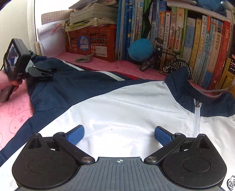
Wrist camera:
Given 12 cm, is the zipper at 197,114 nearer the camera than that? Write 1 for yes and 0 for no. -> 0
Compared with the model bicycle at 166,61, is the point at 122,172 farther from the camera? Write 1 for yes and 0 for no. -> 0
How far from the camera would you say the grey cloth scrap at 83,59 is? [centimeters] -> 38.8 cm
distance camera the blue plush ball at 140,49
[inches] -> 11.4 in
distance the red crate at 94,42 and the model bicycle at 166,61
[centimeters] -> 28.7 cm
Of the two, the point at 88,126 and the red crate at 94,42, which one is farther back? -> The red crate at 94,42
